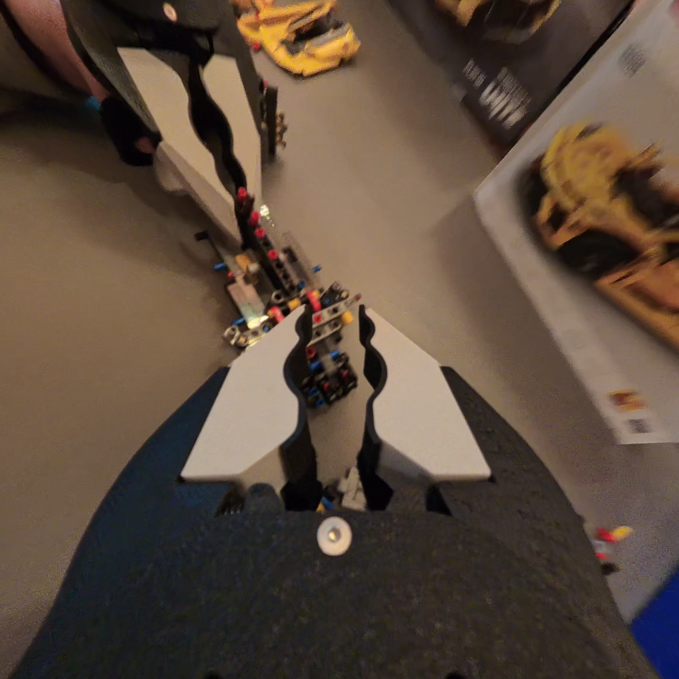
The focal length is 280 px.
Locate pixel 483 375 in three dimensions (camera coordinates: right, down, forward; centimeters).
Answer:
(12.0, 3.0, 23.7)

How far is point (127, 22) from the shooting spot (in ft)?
0.47

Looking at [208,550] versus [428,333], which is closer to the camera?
[208,550]

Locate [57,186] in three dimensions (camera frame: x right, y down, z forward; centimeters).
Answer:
(-20.9, -11.3, 21.2)

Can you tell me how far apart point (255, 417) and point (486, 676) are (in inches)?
2.43

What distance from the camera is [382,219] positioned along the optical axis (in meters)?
0.27

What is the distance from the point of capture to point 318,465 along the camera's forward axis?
0.19 m

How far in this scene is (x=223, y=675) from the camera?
0.04m

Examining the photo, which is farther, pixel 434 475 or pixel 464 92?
pixel 464 92

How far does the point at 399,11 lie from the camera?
36.3 cm

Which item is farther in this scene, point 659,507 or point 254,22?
point 254,22

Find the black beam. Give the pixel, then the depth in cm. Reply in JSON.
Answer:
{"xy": [264, 242], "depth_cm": 18.5}

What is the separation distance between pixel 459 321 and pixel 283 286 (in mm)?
157

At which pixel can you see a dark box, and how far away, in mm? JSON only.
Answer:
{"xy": [496, 92], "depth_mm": 310}

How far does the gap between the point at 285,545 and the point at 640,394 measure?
11.93 inches

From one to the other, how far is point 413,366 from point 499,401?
180 mm

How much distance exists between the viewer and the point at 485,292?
0.26m

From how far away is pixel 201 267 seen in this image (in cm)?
21.7

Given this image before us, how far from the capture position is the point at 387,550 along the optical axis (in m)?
0.05
